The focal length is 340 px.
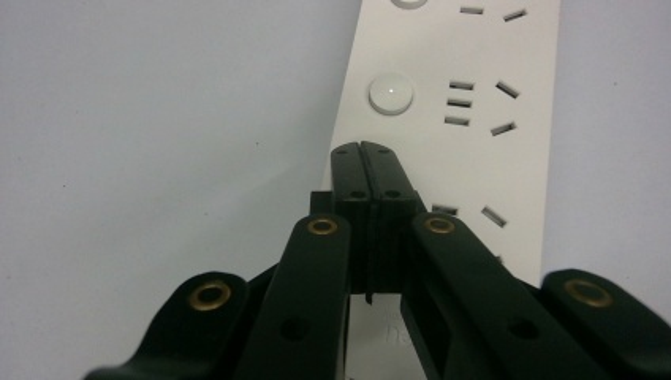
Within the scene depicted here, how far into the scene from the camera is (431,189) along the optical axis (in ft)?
0.365

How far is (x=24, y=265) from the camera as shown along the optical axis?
155 mm

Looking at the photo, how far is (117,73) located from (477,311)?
7.87 inches

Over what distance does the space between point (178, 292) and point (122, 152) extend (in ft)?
0.434

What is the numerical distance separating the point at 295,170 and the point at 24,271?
131 mm

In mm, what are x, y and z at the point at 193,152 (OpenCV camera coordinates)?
(-66, -17, 159)

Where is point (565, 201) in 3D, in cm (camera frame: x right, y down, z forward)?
(9.0, 0.5, 13.3)

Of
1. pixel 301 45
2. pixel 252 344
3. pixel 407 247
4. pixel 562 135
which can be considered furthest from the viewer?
pixel 301 45

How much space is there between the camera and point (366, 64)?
126 mm

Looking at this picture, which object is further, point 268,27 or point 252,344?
point 268,27

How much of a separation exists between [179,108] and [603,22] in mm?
197

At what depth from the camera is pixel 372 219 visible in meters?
0.081

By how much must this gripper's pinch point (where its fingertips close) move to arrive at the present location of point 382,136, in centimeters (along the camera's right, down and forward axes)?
(0.6, -2.0, 0.7)

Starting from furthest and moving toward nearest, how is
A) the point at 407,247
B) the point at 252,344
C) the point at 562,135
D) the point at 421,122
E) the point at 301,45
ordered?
the point at 301,45 > the point at 562,135 > the point at 421,122 > the point at 407,247 > the point at 252,344

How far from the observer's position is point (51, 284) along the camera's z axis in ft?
0.494

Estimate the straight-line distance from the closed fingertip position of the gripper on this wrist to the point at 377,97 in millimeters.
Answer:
36

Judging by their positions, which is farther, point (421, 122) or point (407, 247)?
point (421, 122)

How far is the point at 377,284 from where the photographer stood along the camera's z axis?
84mm

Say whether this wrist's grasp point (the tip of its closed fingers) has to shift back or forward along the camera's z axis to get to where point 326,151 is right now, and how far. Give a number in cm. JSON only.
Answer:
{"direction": "forward", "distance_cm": 3.9}

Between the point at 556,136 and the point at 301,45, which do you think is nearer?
the point at 556,136

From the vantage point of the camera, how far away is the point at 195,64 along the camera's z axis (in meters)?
0.172

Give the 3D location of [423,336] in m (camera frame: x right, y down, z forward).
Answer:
(0.018, 0.031, 0.072)

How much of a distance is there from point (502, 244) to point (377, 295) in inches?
1.69

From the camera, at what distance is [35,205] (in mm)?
163

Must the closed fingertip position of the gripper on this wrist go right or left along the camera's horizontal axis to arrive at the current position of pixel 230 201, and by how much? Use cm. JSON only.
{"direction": "left", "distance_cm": 5.6}

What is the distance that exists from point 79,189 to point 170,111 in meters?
0.056

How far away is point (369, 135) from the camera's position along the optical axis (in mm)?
119
